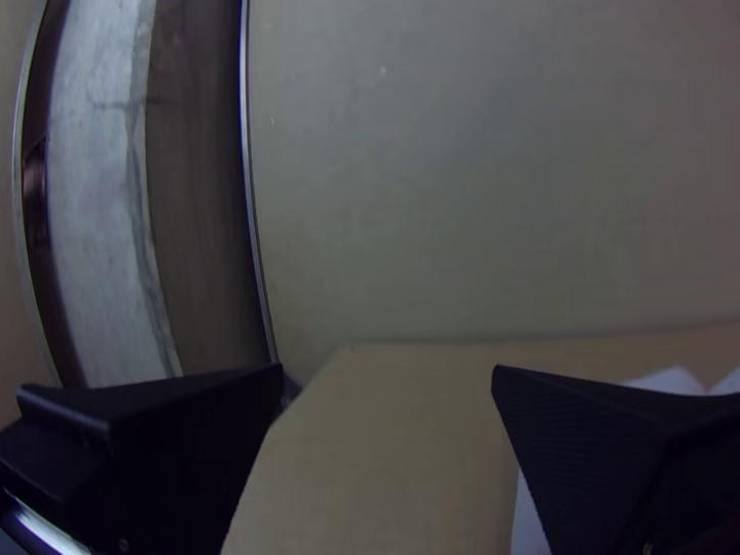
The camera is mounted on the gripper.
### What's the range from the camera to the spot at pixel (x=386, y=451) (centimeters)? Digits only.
29.7

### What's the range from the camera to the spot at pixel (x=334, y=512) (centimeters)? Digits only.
23.1

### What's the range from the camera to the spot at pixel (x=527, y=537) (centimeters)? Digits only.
17.7

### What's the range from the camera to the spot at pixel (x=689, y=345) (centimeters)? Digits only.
37.3

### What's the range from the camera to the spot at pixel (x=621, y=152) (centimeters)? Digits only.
44.2

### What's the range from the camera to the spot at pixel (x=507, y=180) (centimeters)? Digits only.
50.9

